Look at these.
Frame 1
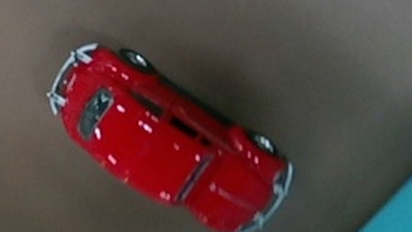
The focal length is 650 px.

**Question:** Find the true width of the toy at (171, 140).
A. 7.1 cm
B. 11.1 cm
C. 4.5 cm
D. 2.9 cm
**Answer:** C. 4.5 cm

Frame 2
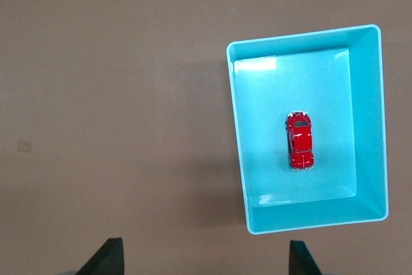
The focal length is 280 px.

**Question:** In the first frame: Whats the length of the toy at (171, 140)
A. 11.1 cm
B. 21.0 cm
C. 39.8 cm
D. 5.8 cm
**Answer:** A. 11.1 cm

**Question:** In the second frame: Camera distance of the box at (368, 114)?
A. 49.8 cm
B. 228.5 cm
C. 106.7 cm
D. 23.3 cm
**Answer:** A. 49.8 cm

